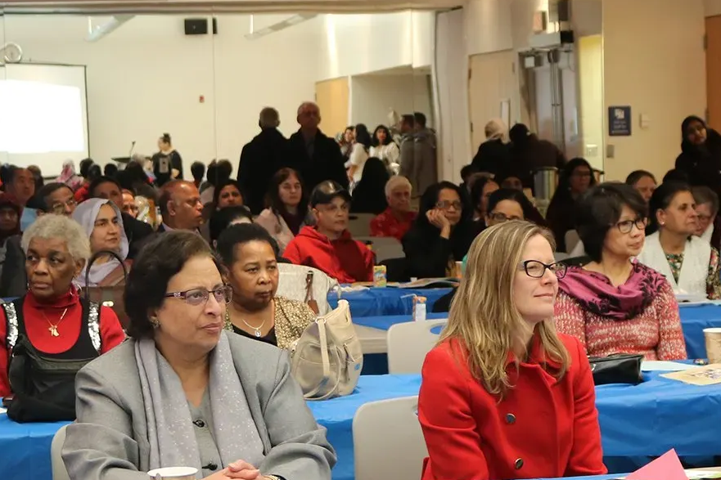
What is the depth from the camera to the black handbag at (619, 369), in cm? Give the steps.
Edges: (591, 369), (641, 368)
Actual span parallel to the image plane ≈ 16.2 cm
Apparent span = √((641 − 591)² + (369 − 368)²) = 50 px
Focal length ≈ 1550 px
Depth = focal length × actual span / apparent span = 1550 × 16.2 / 50 = 502.2 cm
